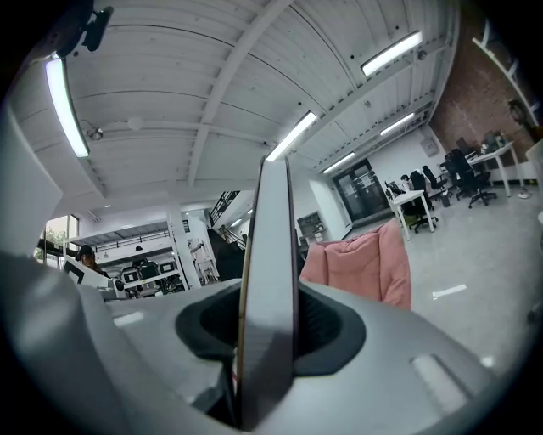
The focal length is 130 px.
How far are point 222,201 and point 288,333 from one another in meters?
5.435

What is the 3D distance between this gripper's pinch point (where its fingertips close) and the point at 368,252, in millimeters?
759

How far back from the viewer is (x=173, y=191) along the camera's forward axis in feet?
7.884

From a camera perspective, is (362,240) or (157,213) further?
(157,213)

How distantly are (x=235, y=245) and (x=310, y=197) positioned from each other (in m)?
3.228

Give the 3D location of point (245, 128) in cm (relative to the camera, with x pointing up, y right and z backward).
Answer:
(158.9, -48.4, -199.1)

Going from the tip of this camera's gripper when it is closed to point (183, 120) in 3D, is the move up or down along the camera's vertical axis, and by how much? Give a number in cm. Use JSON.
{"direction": "up", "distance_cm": 146.2}

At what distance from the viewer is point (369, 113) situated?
2.268 meters

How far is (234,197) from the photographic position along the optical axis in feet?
15.465

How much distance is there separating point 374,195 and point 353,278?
5218mm

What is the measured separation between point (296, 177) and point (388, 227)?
13.614 ft

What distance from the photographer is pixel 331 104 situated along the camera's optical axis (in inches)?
74.93

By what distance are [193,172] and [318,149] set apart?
342.8 cm

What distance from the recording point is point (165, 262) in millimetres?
1706

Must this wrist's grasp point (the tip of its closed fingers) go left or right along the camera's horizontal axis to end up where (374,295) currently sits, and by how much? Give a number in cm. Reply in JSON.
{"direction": "right", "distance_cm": 53.1}

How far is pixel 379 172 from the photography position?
406.9cm

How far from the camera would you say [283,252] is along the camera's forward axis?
3.51 inches

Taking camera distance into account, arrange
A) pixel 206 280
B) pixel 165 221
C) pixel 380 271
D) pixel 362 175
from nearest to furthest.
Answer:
pixel 380 271, pixel 165 221, pixel 206 280, pixel 362 175

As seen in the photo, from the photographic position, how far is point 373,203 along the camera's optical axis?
170.07 inches

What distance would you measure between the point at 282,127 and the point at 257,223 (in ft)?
9.234

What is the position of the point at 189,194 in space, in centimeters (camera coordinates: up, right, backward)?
(52.9, -191.5, -263.1)

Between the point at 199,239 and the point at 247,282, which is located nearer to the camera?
the point at 247,282

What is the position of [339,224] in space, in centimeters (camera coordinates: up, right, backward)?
(-24.2, 239.9, -428.7)

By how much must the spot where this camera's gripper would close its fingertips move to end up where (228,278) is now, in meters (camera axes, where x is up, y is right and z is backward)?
(-0.701, -0.545, -1.365)

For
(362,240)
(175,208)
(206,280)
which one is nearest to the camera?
(362,240)

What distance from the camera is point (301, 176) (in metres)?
4.279

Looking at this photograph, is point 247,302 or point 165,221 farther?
point 165,221
